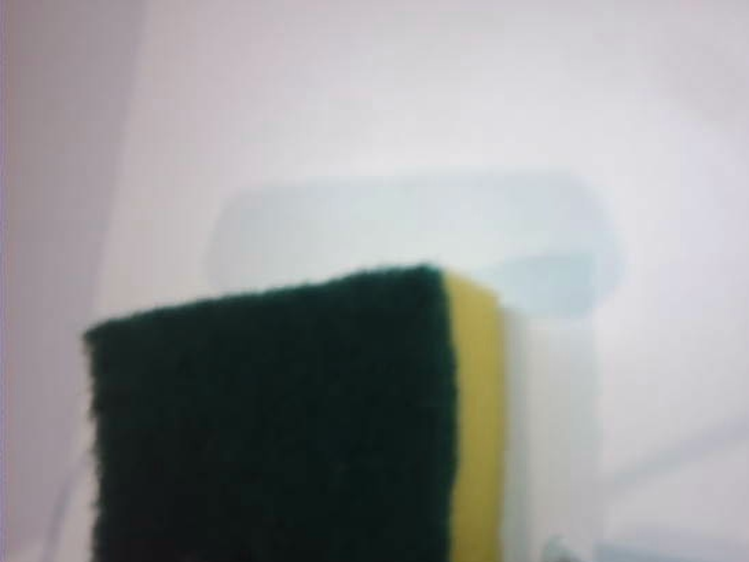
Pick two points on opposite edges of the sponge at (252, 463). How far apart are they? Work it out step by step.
Actual size ≈ 6.9 cm
Edges: (98, 464), (502, 462)
Size in the image = √((502 - 98)² + (464 - 462)²) = 404 px
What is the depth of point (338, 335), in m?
0.095
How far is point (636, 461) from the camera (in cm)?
10.4
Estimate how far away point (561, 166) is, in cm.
11.6
